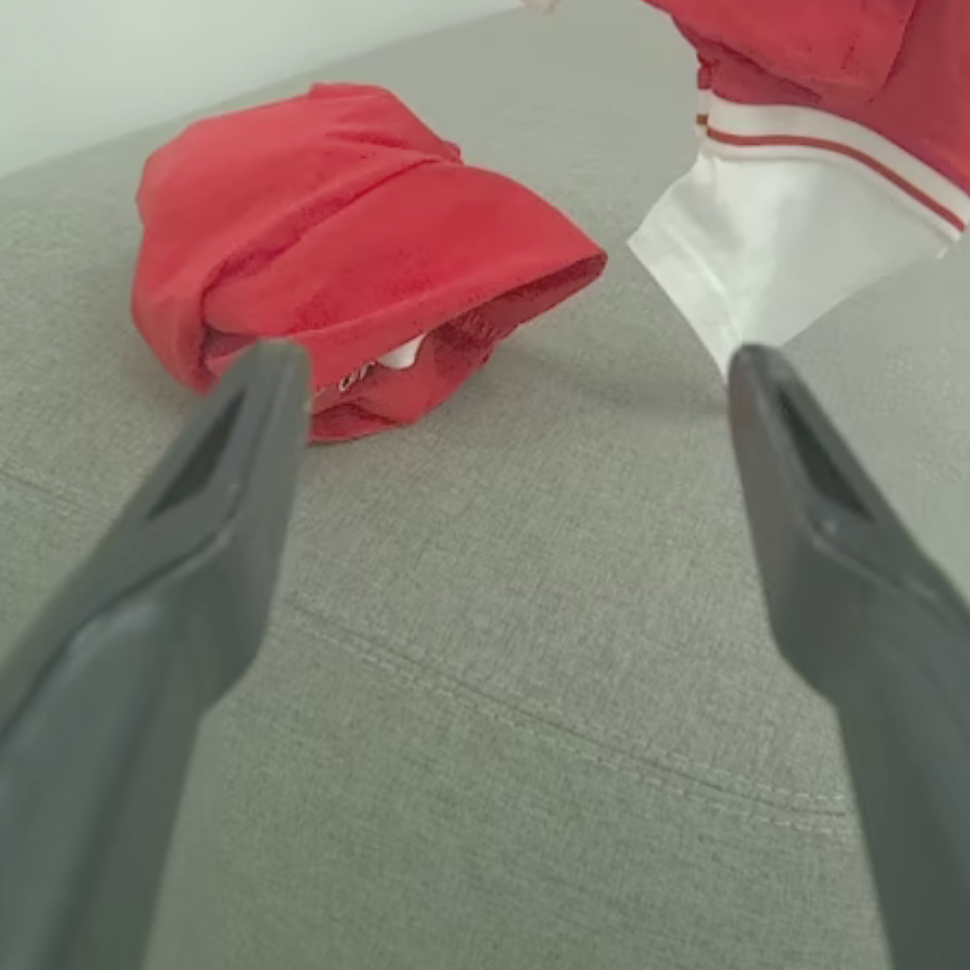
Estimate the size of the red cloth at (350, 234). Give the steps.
True size ≈ 12.4 cm
Endpoints: (173, 377), (456, 150)
Apparent size = √((456 - 173)² + (377 - 150)²) = 363 px
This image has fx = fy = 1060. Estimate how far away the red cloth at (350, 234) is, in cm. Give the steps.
Distance from the camera = focal length × true size / apparent size = 1060 × 12.4 / 363 = 36.2 cm
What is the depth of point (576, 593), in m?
0.347
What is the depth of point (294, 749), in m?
0.334
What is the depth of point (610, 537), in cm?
36.5
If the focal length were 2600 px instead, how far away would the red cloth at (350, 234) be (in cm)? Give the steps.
Distance from the camera = focal length × true size / apparent size = 2600 × 12.4 / 363 = 88.8 cm
